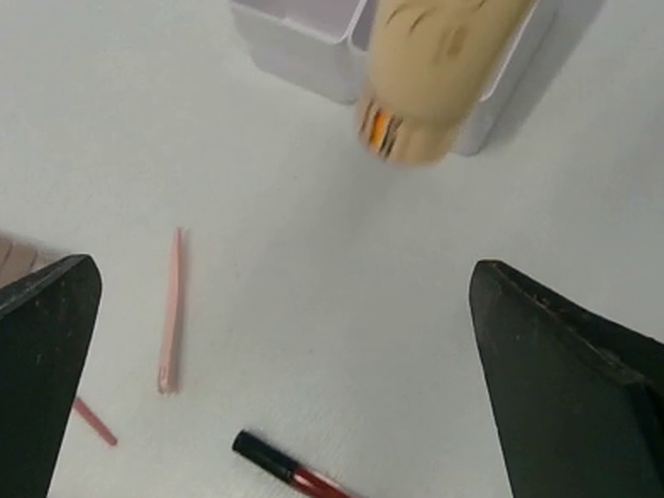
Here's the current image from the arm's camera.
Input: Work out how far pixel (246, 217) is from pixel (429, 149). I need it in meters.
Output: Straight line: 0.264 meters.
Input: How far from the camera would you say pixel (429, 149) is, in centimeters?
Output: Around 18.7 centimeters.
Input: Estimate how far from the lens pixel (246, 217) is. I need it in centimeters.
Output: I'd say 43.7 centimeters.
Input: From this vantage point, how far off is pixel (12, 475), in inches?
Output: Roughly 4.3 inches from the viewpoint.
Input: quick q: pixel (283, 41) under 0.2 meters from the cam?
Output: no
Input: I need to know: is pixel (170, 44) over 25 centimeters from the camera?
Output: yes
